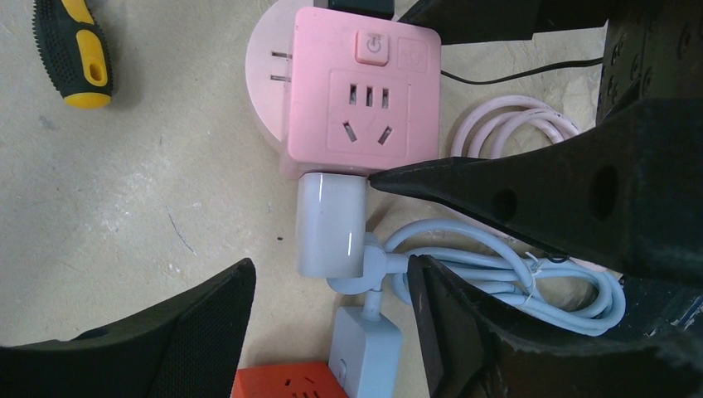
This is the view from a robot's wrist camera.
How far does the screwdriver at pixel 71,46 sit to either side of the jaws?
13.6 centimeters to the left
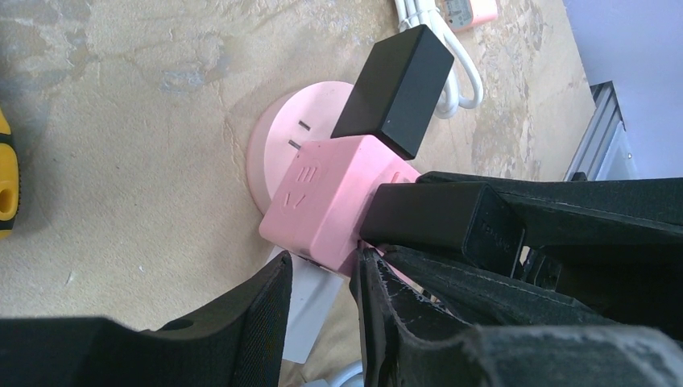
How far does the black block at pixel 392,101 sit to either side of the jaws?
3.1 centimeters to the right
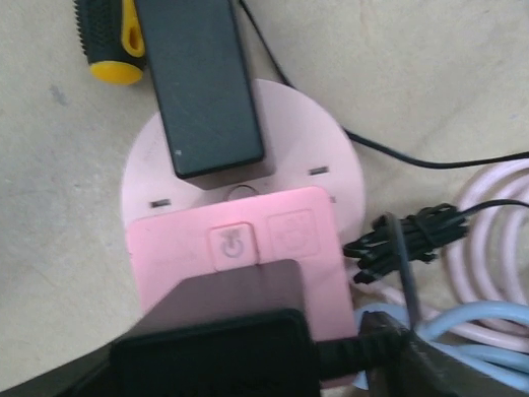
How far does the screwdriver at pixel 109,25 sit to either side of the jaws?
6.5 centimeters to the left
